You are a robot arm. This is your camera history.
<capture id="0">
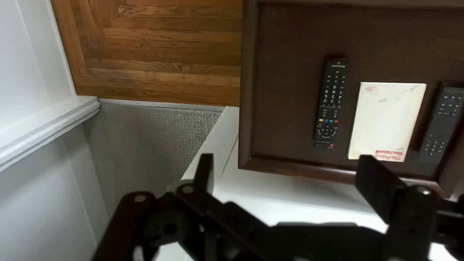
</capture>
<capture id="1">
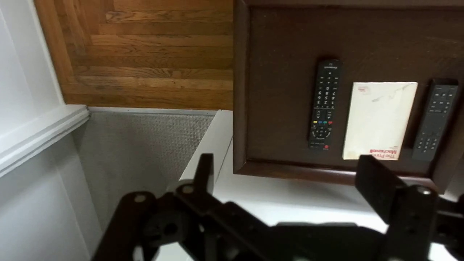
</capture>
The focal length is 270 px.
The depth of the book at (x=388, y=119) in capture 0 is 58.0 cm.
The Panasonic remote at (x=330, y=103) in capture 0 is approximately 4.8 cm in width.
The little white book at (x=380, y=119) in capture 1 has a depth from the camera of 58.3 cm.
